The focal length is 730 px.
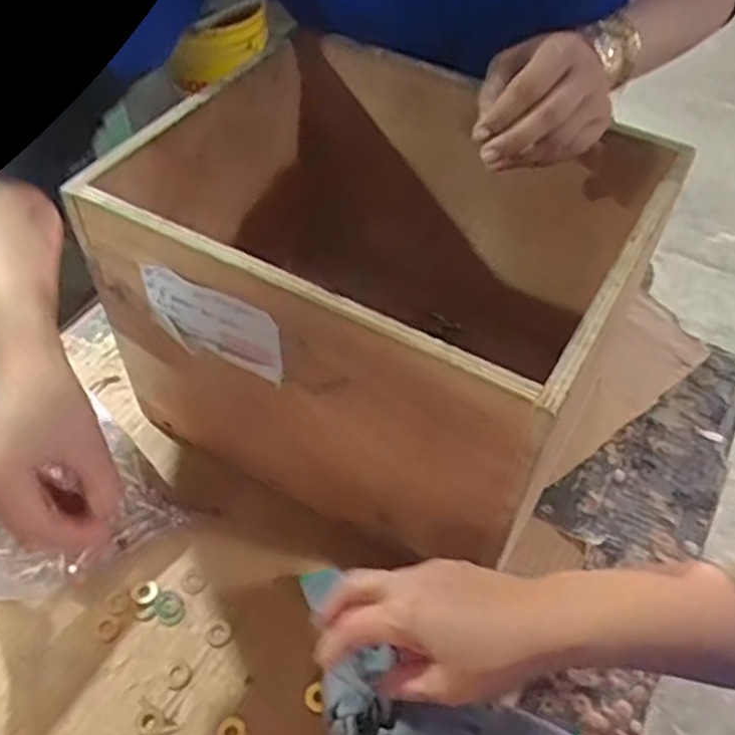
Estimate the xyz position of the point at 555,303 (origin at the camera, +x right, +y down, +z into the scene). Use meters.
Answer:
(0.161, -0.055, 0.620)

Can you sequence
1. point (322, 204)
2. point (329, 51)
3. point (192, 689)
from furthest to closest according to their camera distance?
point (322, 204) → point (329, 51) → point (192, 689)

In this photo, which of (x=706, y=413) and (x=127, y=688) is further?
(x=706, y=413)

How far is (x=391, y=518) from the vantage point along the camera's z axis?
1.684 ft

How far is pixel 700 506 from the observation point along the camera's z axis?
58.9 cm

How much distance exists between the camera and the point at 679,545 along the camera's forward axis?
1.860ft

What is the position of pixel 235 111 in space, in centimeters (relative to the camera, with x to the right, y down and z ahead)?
(-10.3, -19.9, 56.6)

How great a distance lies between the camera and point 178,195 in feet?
1.783

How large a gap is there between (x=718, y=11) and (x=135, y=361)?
55.6cm

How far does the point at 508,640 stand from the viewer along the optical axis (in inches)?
14.40

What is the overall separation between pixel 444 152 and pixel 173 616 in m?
0.411

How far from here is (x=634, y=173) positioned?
1.690 feet

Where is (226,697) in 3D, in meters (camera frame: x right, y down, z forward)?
(-0.094, 0.221, 0.485)

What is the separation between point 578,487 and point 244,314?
0.324 meters

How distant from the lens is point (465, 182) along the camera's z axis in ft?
1.960

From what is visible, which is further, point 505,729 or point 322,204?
point 322,204

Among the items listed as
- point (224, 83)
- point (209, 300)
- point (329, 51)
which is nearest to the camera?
point (209, 300)

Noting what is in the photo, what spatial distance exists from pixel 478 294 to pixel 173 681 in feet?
1.316

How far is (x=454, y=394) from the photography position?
1.226 ft

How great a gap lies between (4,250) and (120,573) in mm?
243

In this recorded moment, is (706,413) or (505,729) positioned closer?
(505,729)

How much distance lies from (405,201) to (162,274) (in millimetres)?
267

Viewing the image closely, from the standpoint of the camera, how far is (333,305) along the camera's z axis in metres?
0.387
